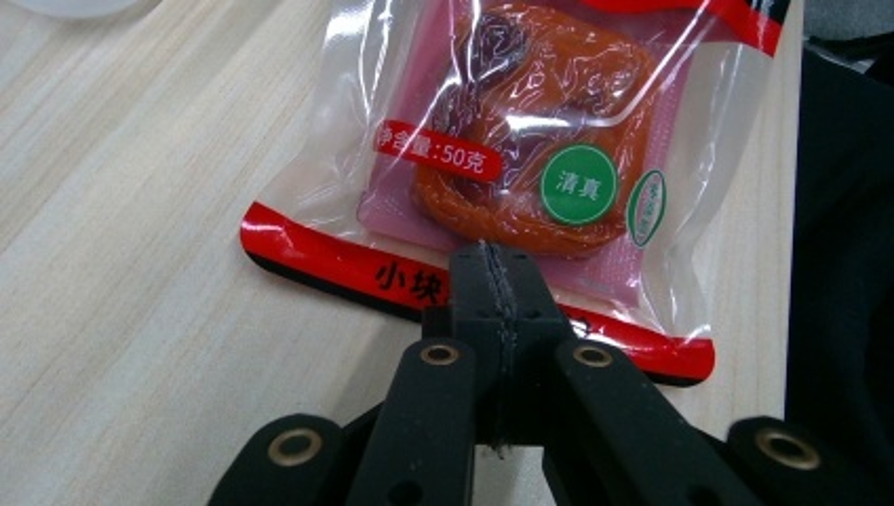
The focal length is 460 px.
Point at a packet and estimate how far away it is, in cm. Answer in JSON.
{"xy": [532, 125], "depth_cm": 11.4}
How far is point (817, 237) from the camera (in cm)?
21.6
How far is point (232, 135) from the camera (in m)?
0.125
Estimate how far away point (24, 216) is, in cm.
11.0
